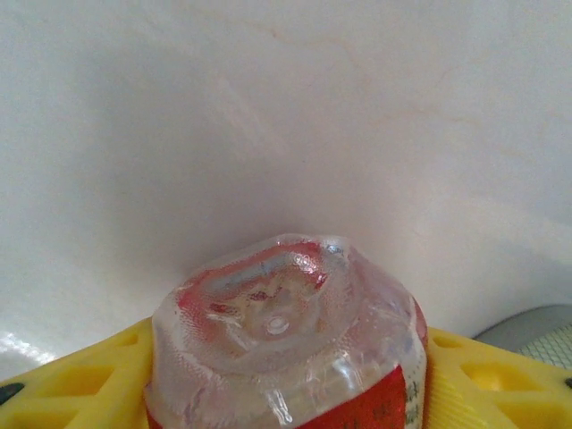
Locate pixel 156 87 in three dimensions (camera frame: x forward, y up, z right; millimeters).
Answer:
(92, 33, -34)

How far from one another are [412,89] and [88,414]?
12.2cm

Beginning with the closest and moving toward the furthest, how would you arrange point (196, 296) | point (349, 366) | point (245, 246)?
point (349, 366) → point (196, 296) → point (245, 246)

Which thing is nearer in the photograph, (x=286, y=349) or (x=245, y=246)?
(x=286, y=349)

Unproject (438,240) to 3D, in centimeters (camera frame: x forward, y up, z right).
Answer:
(14.4, -1.1, 6.2)

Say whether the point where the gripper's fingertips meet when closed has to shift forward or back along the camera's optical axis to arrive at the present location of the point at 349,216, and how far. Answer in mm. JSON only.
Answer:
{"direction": "forward", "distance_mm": 32}

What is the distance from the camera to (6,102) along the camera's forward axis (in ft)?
0.269

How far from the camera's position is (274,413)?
5.7 centimetres

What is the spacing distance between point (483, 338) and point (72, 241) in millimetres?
178

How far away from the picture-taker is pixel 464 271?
15.5cm

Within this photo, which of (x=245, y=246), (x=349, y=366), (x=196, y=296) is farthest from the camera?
(x=245, y=246)

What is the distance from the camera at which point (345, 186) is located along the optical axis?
121 mm

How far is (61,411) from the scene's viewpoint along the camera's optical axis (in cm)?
5.8

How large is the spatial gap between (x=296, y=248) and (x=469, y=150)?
0.088m

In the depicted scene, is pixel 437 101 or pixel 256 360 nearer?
pixel 256 360

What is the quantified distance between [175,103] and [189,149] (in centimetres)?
1.3

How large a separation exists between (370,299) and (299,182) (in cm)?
5.1

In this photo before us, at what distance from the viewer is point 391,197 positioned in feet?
0.423

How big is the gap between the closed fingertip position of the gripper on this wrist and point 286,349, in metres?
0.027

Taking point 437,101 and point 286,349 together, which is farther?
point 437,101

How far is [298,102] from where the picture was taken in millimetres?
106

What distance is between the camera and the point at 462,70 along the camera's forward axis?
0.401ft

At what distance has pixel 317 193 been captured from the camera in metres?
0.118

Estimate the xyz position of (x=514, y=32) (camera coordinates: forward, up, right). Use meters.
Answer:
(0.125, 0.065, 0.082)

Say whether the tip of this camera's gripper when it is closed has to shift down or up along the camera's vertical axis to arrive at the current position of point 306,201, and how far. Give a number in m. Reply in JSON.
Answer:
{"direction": "up", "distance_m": 0.039}

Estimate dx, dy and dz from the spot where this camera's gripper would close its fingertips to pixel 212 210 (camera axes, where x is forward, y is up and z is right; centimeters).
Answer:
(1.4, 3.6, -2.4)

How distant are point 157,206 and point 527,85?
143 mm
